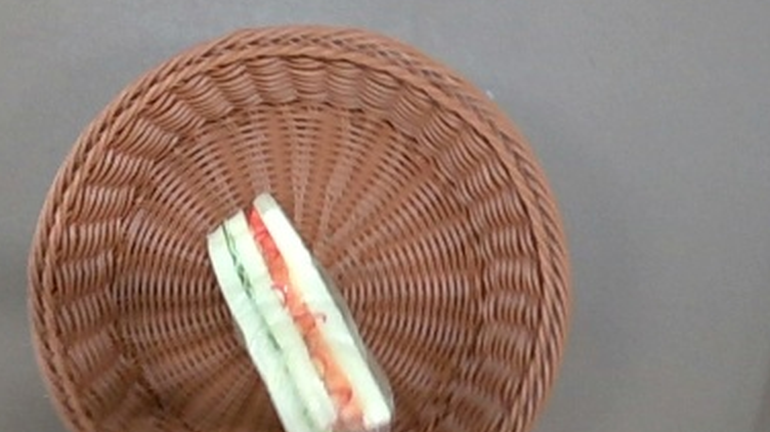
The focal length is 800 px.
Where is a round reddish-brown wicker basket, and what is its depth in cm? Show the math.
Position in the image: (412, 189)
Edge pixels: (31, 289), (566, 289)
Span in the image = 566 − 31 = 535 px
True span ≈ 28.9 cm
Depth = focal length × true span ÷ span in the image = 800 × 28.9 ÷ 535 = 43.2 cm
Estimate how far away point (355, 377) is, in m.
0.38
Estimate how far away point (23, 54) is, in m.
0.46
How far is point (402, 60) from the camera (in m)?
0.41
